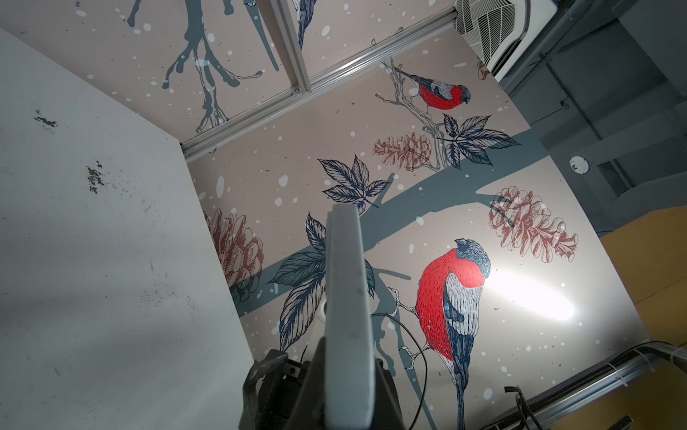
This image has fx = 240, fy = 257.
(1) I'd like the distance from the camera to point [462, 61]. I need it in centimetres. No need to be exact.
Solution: 75 cm.
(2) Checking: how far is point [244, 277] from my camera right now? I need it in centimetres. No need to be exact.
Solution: 71 cm.
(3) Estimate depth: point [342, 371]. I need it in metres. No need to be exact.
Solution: 0.06 m.
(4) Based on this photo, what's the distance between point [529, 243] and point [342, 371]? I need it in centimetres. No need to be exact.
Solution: 77 cm.
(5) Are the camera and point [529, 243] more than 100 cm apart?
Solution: No.
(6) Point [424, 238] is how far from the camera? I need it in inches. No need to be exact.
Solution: 26 in.
